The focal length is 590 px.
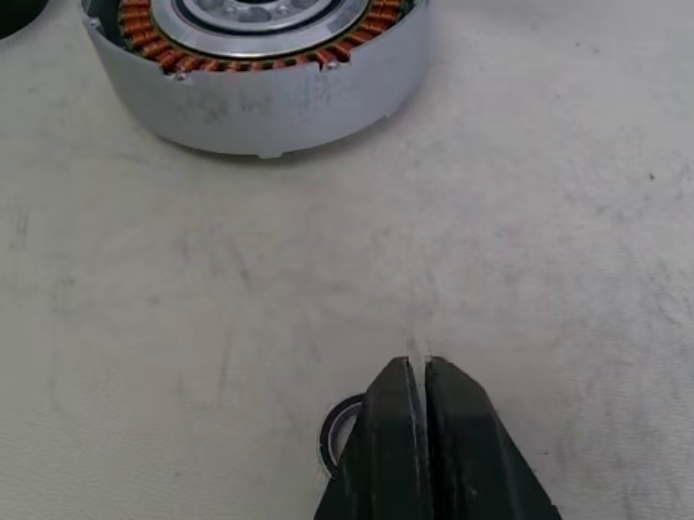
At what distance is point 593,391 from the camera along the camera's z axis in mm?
114

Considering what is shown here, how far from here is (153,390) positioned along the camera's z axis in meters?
0.114

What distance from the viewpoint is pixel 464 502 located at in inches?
2.50

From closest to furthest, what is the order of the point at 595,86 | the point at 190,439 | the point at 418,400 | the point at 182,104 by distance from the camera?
the point at 418,400 → the point at 190,439 → the point at 182,104 → the point at 595,86

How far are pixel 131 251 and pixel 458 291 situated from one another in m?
0.074

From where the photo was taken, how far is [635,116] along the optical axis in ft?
0.522

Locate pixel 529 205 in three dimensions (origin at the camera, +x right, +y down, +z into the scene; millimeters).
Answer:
(44, -13, 141)

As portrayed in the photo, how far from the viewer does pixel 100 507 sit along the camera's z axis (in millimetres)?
101

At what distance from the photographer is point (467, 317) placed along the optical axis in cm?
12.4

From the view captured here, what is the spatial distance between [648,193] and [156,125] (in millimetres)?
123

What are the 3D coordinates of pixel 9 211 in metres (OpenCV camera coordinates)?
(-0.081, -0.012, 0.142)

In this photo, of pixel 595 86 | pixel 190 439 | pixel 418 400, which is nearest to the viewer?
pixel 418 400

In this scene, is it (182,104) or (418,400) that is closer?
(418,400)

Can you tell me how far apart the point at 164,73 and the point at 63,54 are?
69 mm

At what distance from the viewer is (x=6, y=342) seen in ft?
0.392

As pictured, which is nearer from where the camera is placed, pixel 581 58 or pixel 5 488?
pixel 5 488

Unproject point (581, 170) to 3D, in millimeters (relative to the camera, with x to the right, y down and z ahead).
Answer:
(59, -23, 148)

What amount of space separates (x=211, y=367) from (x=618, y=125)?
12.2 cm

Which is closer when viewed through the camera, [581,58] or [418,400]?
[418,400]

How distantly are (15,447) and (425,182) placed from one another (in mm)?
105

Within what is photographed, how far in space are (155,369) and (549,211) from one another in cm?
9.6

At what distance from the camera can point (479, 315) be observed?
0.124 meters

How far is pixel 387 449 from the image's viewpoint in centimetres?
7.2
